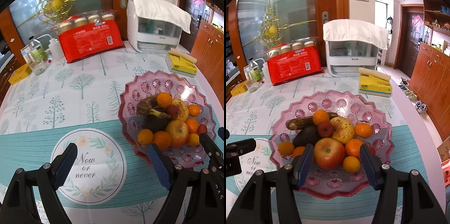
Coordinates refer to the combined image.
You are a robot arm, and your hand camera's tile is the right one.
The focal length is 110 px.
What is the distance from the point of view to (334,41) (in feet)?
1.280

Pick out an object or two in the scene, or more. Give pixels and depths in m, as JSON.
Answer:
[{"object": "pink bowl", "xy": [344, 185], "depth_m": 0.148}]

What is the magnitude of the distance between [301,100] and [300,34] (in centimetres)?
53.6

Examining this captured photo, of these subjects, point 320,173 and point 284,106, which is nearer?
point 320,173

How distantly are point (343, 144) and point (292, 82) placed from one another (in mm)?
448

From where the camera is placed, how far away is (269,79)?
1.802 feet

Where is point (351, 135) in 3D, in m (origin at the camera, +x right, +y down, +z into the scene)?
(0.030, 0.053, 0.228)

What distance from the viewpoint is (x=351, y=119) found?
11.44 inches

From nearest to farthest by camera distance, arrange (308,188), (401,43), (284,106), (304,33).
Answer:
(308,188) → (284,106) → (304,33) → (401,43)

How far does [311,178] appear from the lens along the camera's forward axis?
165 millimetres

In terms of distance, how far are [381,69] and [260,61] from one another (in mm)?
803

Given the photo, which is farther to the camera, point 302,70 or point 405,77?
point 405,77

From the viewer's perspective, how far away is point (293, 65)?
471mm

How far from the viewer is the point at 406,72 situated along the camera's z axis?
7.807 feet

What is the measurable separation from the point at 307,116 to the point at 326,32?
1.131 ft

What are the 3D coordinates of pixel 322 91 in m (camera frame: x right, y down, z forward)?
(-0.064, -0.087, 0.431)

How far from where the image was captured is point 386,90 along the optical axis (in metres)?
0.378

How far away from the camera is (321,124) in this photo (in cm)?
21.8
